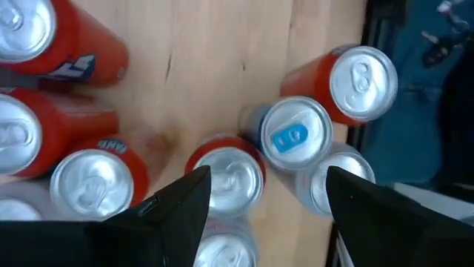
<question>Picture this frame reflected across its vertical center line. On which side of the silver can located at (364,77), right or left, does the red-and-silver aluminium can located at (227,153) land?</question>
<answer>right</answer>
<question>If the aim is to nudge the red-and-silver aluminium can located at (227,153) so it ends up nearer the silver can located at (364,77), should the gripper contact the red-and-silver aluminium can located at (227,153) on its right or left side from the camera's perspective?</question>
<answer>left</answer>
